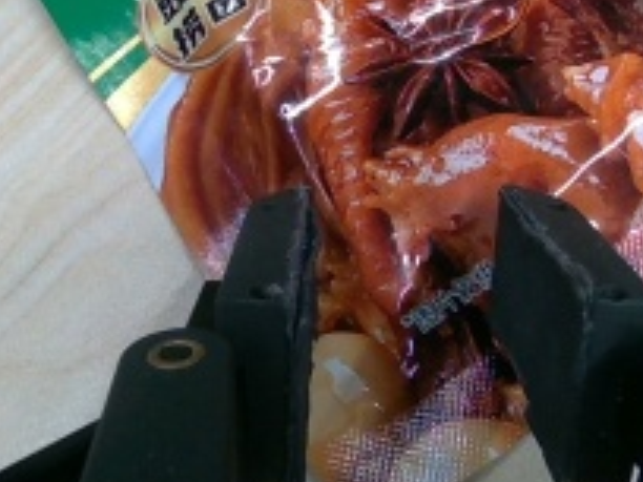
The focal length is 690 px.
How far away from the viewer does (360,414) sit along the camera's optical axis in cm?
9.2

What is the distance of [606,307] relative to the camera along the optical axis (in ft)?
0.218

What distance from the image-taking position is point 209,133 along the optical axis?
106mm

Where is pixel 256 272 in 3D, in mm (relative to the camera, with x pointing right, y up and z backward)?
(-7, -3, -75)

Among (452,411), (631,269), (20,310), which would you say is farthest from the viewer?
(20,310)

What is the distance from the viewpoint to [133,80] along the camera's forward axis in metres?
0.128

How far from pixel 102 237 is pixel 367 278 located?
5.3cm

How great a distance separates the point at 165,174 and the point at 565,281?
76mm

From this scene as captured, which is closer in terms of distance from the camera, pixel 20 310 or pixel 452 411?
pixel 452 411

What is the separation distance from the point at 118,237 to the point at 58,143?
23 mm

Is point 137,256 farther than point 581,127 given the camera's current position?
Yes

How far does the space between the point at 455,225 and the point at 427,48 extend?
0.028 metres

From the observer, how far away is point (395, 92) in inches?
3.96

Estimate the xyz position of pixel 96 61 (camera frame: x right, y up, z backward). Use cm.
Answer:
(-4.3, 3.5, -13.1)

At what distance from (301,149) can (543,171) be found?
1.38 inches

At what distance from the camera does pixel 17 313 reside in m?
0.119

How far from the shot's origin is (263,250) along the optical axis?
7.9cm

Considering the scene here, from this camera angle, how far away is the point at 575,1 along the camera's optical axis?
4.01 inches

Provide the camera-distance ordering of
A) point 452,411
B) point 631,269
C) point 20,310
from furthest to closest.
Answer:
point 20,310, point 452,411, point 631,269

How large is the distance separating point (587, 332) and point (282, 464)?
35mm

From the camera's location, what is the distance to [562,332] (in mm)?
73

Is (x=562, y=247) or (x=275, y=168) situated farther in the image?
(x=275, y=168)

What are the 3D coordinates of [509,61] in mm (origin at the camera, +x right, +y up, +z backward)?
(28, 27, -100)
